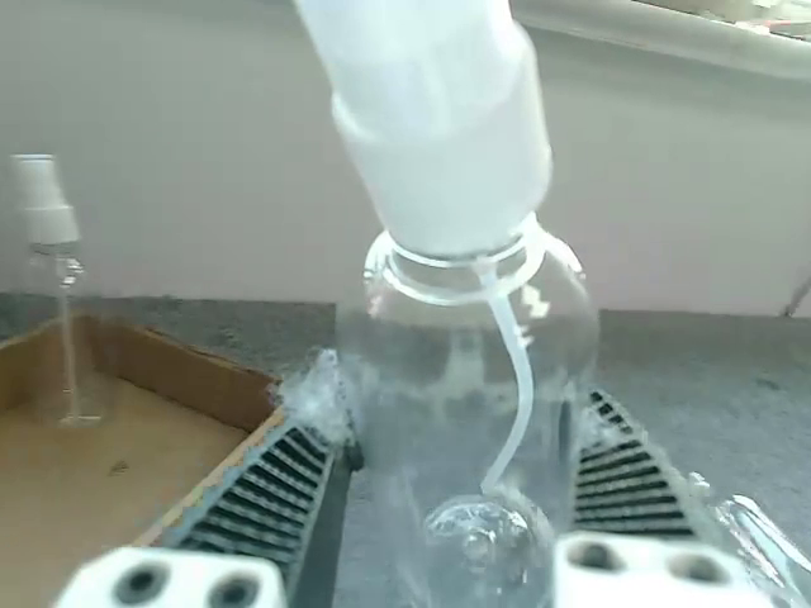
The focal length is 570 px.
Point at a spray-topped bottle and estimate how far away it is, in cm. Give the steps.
Pixel: (66, 385)
Endpoints: (42, 155), (71, 425)
Size in pixels = √((71 − 42)² + (425 − 155)²) = 272 px
Physical size ≈ 14.5 cm
Distance = focal length × physical size / size in pixels = 570 × 14.5 / 272 = 30.4 cm
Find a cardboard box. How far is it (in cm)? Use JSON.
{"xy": [85, 493], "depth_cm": 27.1}
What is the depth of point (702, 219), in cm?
55.6
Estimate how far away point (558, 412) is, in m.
0.11
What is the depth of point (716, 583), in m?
0.07
